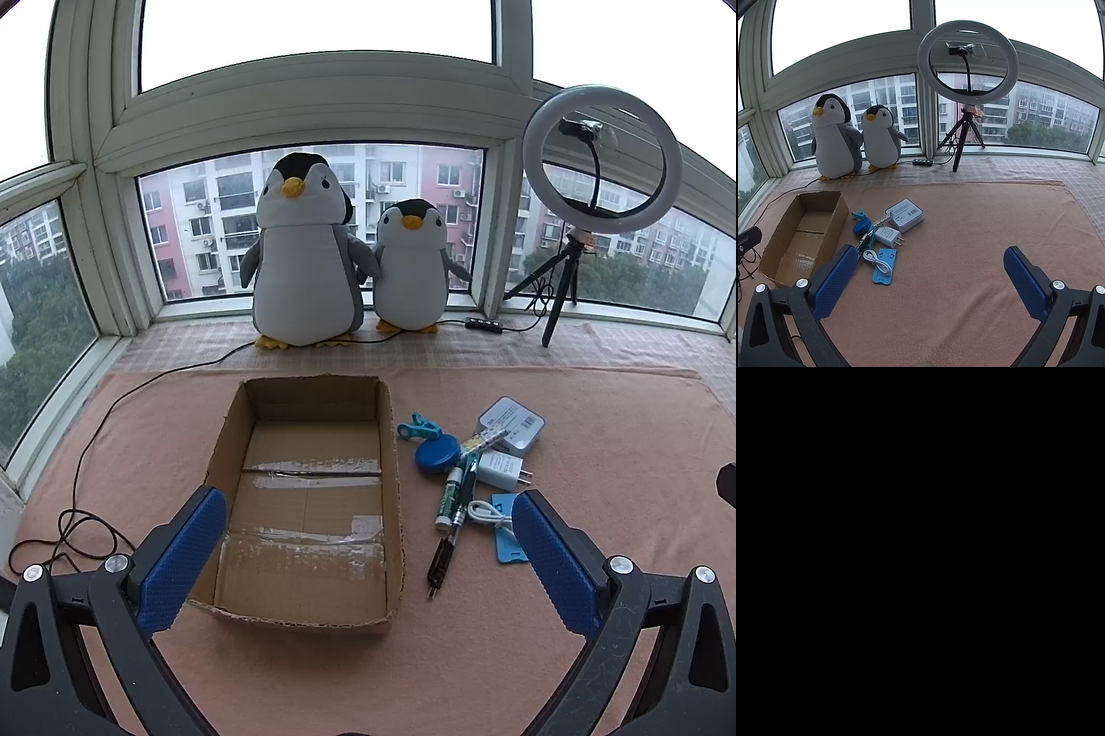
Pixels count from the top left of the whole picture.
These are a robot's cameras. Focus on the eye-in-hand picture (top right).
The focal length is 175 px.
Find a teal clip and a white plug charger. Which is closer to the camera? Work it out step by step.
Teal clip: at (859, 213), depth ≈ 39.8 cm
White plug charger: at (888, 236), depth ≈ 34.8 cm
Comparison: 34.8 < 39.8
Answer: white plug charger
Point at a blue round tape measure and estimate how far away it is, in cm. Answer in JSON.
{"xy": [860, 227], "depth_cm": 36.1}
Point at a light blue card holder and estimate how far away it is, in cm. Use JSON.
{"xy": [882, 278], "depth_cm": 29.2}
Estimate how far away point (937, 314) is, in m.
0.242
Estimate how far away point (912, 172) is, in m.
0.567
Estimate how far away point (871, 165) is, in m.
0.594
